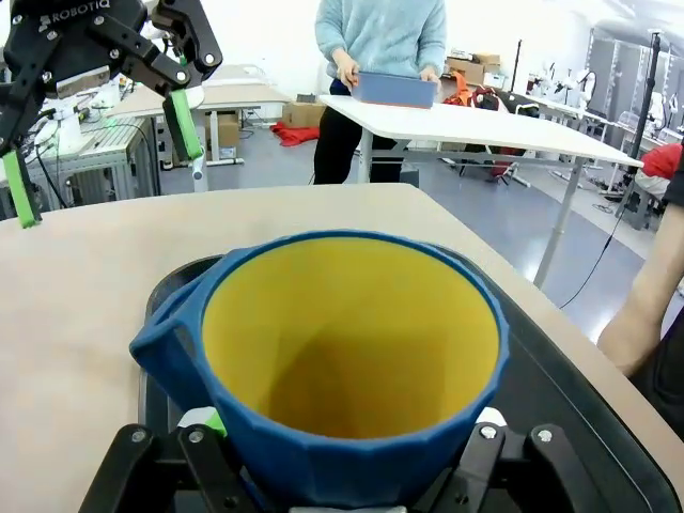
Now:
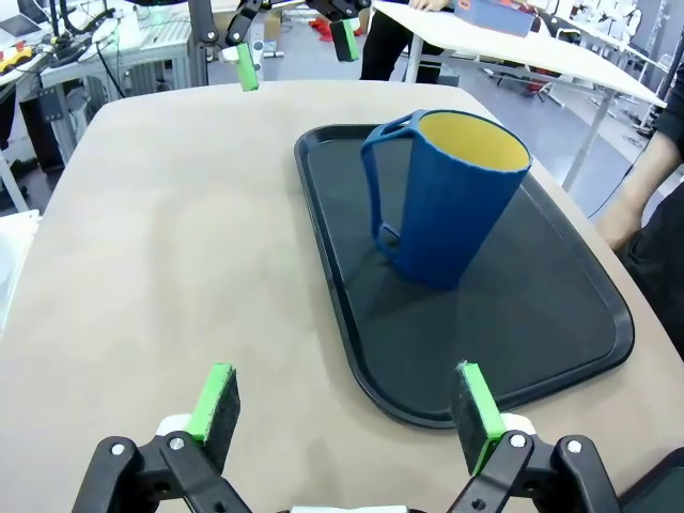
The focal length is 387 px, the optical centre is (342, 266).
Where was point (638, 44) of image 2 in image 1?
[595, 108]
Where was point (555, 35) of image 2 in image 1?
[514, 112]
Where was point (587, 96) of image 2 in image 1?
[551, 170]
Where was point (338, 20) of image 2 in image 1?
[168, 96]
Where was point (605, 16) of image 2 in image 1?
[560, 86]
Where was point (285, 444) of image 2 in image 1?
out of view
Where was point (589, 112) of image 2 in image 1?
[558, 188]
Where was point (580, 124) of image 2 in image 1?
[549, 202]
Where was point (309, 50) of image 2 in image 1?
[270, 156]
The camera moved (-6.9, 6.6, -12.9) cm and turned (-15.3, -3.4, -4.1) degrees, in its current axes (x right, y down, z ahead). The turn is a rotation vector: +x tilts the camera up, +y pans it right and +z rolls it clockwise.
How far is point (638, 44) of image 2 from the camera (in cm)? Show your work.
In image 1: (595, 108)
Lens distortion: too large to triangulate
Depth ≈ 353.9 cm
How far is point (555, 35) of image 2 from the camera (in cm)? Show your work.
In image 1: (514, 112)
Lens distortion: too large to triangulate
Depth ≈ 245.3 cm
